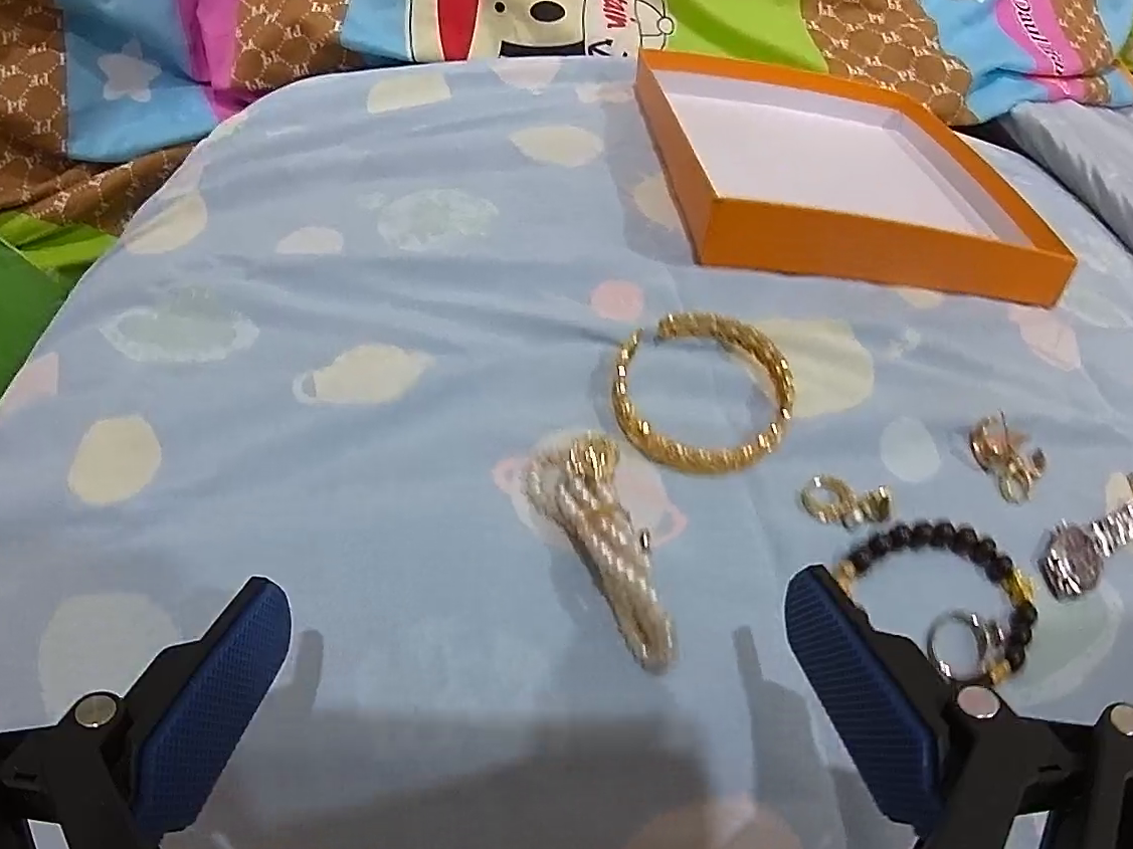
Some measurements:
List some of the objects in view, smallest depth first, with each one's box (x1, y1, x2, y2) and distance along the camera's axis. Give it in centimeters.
- black bead bracelet: [833, 520, 1038, 685], 12.3 cm
- silver ring: [925, 611, 1004, 687], 12.9 cm
- gold earring: [798, 475, 892, 529], 16.4 cm
- gold earring: [969, 412, 1048, 503], 17.3 cm
- gold bangle: [611, 312, 795, 475], 20.1 cm
- orange box: [636, 51, 1077, 306], 30.1 cm

